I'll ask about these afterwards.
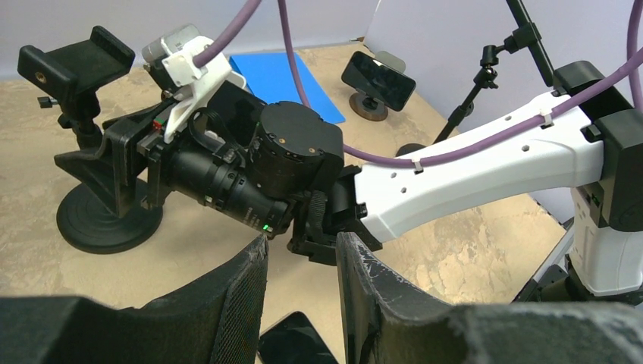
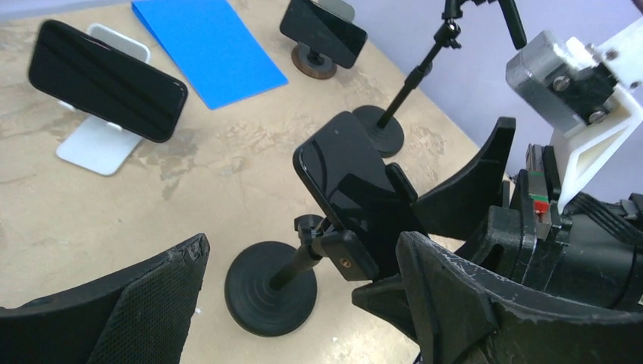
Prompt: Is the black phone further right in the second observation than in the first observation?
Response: No.

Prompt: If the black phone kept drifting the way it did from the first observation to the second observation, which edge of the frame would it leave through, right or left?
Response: Left.

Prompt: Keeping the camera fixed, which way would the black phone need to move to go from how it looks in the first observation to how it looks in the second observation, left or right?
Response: Left.

